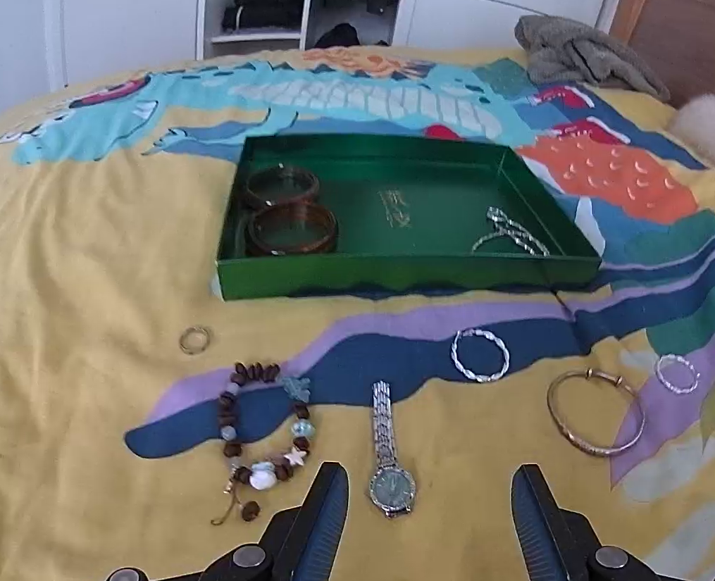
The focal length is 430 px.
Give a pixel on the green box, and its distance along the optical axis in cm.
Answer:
[406,281], 31.4 cm

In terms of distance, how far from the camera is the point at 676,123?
0.51m

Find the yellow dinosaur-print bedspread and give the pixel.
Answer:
[32,303]

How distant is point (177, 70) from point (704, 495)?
1.14 meters

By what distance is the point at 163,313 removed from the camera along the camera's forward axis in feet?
0.94

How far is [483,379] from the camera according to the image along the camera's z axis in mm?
263

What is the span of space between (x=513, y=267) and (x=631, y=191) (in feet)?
0.86

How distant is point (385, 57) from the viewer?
1002 millimetres

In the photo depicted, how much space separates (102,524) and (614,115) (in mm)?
830

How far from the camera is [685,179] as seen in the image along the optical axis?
414mm

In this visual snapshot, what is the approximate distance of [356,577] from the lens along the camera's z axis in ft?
0.56

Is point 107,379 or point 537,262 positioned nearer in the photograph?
point 107,379

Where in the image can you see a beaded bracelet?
(264, 436)

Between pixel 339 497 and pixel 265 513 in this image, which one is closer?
pixel 339 497

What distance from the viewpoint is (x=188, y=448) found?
0.714 feet

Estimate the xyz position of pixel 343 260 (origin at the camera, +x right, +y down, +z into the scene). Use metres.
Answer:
(-0.010, -0.020, 0.292)

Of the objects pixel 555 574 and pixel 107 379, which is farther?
pixel 107 379

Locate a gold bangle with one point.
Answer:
[594, 413]

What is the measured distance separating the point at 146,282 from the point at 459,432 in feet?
0.82

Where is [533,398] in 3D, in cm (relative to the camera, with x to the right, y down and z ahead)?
(11.1, 6.8, 25.3)

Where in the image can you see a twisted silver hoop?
(480,356)

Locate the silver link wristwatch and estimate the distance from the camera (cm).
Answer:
(387, 449), 22.0 cm

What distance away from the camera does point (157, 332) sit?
27.5 cm
